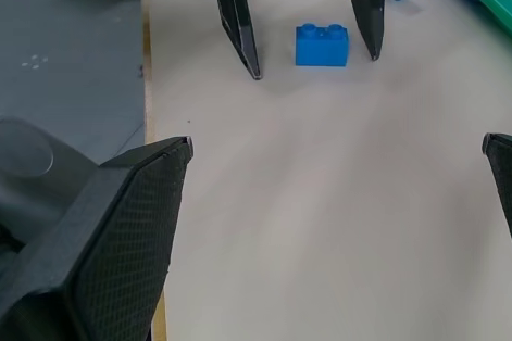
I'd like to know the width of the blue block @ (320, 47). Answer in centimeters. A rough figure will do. 3cm
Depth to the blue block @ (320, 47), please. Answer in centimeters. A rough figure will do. 26cm
